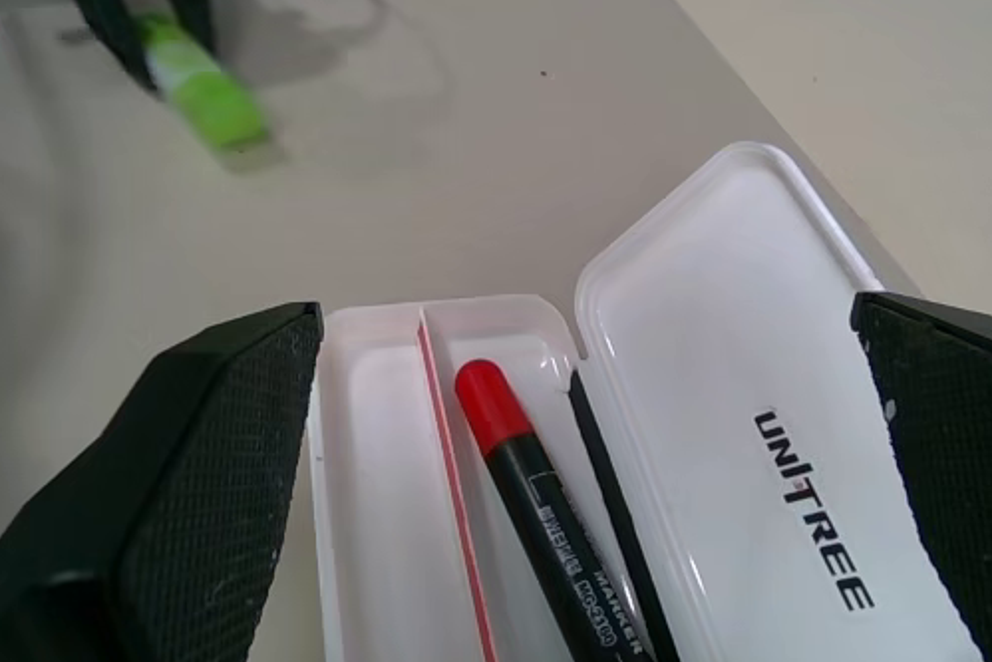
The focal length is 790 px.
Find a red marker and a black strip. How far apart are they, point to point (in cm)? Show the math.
Red marker: pixel (611, 659), depth ≈ 20.4 cm
Black strip: pixel (621, 515), depth ≈ 23.8 cm
Difference in the image plane ≈ 2.7 cm
Depth difference = 23.8 - 20.4 = 3.4 cm
Distance = √(difference in the image plane² + depth difference²) = √(2.7² + 3.4²) = 4.3 cm
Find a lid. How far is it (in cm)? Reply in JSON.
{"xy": [814, 621], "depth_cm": 19.1}
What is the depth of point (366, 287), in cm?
30.1
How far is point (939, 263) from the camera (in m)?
0.365
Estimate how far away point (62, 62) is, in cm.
36.1
